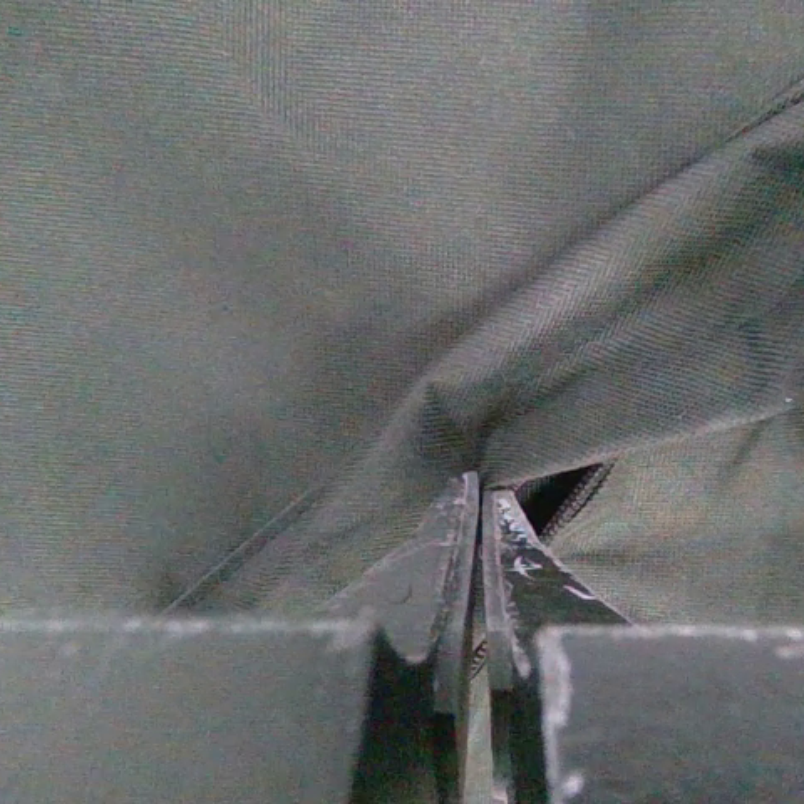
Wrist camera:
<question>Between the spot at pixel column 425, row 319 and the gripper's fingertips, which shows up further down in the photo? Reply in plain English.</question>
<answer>The gripper's fingertips are further down in the photo.</answer>
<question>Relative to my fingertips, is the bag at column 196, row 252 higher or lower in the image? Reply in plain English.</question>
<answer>In the image, the bag at column 196, row 252 appears higher than the fingertips.</answer>
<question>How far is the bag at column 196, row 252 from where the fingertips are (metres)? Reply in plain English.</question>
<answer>The bag at column 196, row 252 lies roughly 0.084 m from the fingertips.</answer>
